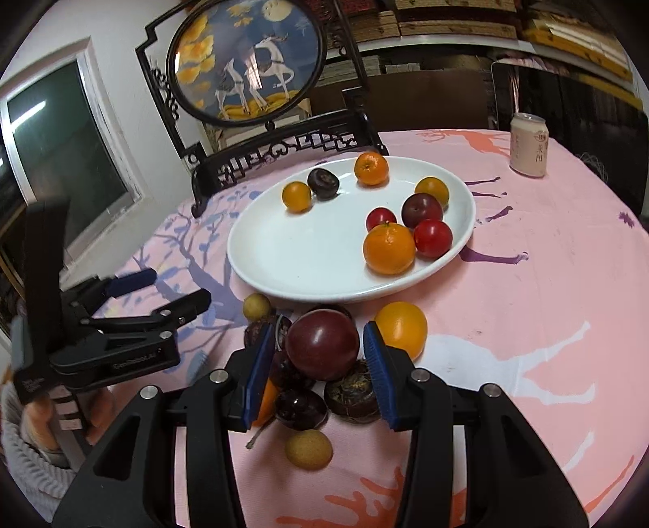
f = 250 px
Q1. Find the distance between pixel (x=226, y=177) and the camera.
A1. approx. 48.4 centimeters

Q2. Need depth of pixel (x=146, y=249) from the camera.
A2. approx. 41.0 centimeters

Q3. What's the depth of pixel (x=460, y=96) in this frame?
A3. approx. 74.6 centimeters

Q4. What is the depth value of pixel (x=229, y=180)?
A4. approx. 49.1 centimeters

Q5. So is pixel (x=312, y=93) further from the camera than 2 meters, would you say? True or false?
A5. false

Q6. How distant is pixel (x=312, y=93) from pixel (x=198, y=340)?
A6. approx. 123.0 centimeters

